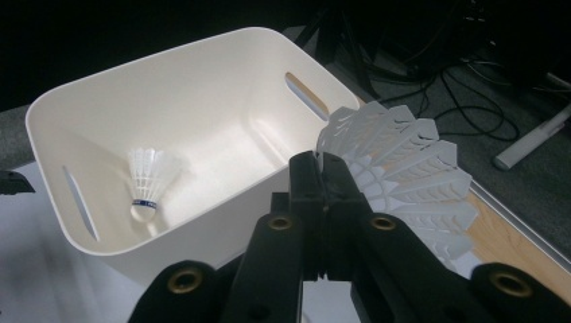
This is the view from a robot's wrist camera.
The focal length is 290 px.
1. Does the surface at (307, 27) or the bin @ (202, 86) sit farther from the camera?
The surface at (307, 27).
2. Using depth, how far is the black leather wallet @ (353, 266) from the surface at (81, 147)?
Not in frame.
